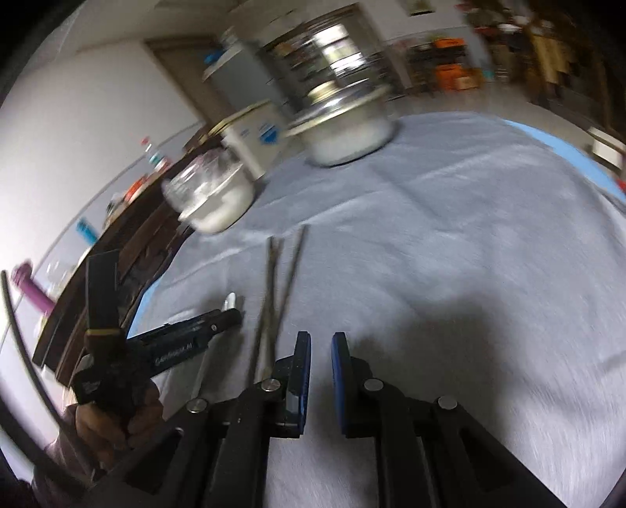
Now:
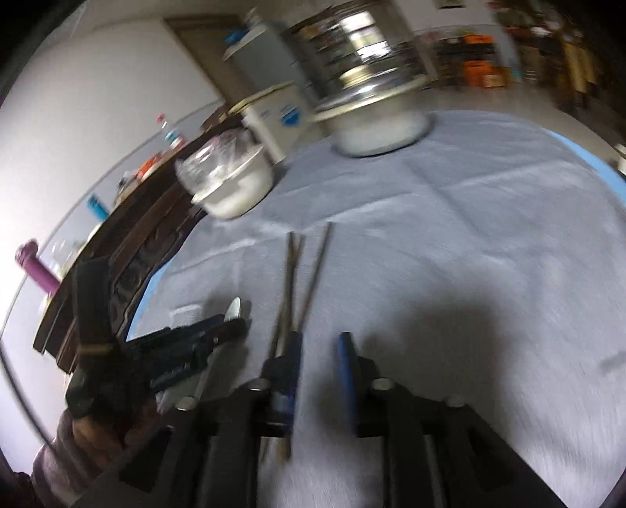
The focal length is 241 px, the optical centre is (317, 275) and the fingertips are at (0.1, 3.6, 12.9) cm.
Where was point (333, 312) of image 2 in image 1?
[311, 298]
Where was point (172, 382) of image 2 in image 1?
[176, 361]
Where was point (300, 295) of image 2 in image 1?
[281, 287]
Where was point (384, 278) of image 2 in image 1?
[353, 265]
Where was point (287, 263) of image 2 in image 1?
[268, 263]
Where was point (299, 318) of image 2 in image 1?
[281, 307]
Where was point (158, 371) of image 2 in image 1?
[162, 351]
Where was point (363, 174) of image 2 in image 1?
[332, 181]
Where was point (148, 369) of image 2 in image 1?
[153, 350]
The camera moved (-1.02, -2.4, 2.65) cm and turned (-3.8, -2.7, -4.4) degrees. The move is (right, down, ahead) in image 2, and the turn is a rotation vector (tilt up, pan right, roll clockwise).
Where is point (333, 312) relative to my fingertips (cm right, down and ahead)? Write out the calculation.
In image 1: (311, 298)
Lens distortion: small
Without the rotation = (311, 298) rotated by (3.8, 2.7, 4.4) degrees = (321, 282)
Shift in y = 282 − 312 = -30 px
Pixels from centre = 282 − 275 = 7 px
Depth = (focal length × move down − pixels from centre × move ahead) ÷ shift = (241 × (-2.4) − 7 × 2.65) ÷ (-30) = (-578.4 − 18.55) ÷ (-30) = -596.95 ÷ (-30) = 19.9 cm
Right of the camera = (x − centre x) × depth ÷ focal length = (333 − 317) × 19.9 ÷ 241 = 1.3 cm
Down from the camera = (y − centre y) × depth ÷ focal length = (312 − 275) × 19.9 ÷ 241 = 3.1 cm
Offset = (right, down, depth) − fingertips = (1.3, 3.1, 19.9) − (0.1, 3.6, 12.9) = (1.2, -0.5, 7.0) cm
Is that point where the fingertips would close? no
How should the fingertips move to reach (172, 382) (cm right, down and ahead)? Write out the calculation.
In image 1: (176, 361)
Lens distortion: too large to triangulate
Depth by eye ≈ 13.0 cm
Right of the camera ≈ -9.8 cm
Down from the camera ≈ 7.3 cm
Offset = (right, down, depth) − fingertips = (-9.8, 7.3, 13.0) − (0.1, 3.6, 12.9) = (-9.9, 3.7, 0.1) cm
Is that point where the fingertips would close? no
